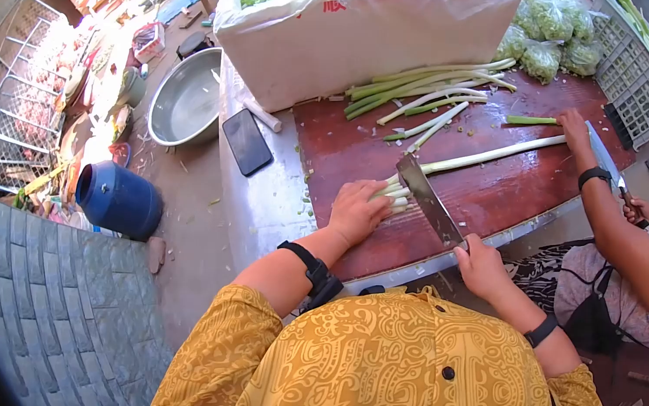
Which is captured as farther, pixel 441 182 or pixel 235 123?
pixel 235 123

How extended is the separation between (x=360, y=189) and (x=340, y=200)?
40 millimetres

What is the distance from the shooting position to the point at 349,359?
0.176m

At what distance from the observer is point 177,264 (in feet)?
4.482

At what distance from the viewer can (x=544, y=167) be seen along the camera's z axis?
1.467 feet

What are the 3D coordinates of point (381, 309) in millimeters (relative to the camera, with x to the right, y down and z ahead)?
(49, 98, 226)

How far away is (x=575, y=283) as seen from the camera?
1.248ft

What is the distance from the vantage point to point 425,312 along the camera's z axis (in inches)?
9.15

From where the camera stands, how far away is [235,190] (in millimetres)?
552

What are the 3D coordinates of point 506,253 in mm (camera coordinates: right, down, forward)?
(923, 285, 1125)

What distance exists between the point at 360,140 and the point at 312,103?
0.147m

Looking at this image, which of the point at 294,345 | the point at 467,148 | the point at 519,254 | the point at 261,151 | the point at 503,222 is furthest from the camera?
the point at 519,254

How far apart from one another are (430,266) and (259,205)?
355 mm

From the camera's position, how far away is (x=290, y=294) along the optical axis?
1.083 feet

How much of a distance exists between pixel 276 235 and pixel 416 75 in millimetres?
450

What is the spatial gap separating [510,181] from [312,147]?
0.428 metres

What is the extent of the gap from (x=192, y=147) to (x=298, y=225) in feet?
4.551

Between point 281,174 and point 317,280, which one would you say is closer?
point 317,280

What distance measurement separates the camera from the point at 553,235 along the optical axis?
3.330 ft

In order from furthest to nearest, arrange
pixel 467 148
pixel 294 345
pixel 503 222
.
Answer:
pixel 467 148, pixel 503 222, pixel 294 345

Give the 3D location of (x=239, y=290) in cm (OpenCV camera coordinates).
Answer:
(-10.0, 10.1, 28.7)

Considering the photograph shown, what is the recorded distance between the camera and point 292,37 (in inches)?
15.31

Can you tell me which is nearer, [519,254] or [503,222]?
[503,222]
